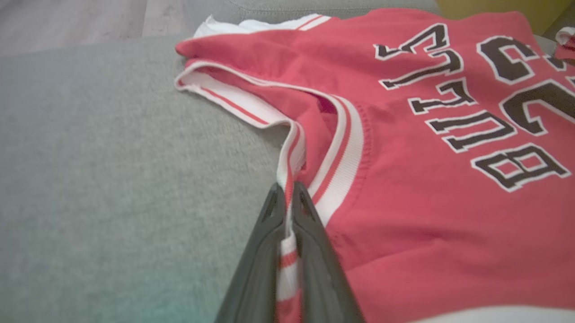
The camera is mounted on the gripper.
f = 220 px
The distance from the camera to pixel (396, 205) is 0.102 metres.
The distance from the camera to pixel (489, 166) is 0.121 metres.
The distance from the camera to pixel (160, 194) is 0.099 metres.
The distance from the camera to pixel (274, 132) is 0.126 metres.
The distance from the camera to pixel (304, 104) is 0.127 metres.
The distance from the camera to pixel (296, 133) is 0.109 metres.
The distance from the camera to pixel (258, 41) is 0.150 metres.
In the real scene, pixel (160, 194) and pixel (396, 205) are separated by 0.109 metres, point to point.
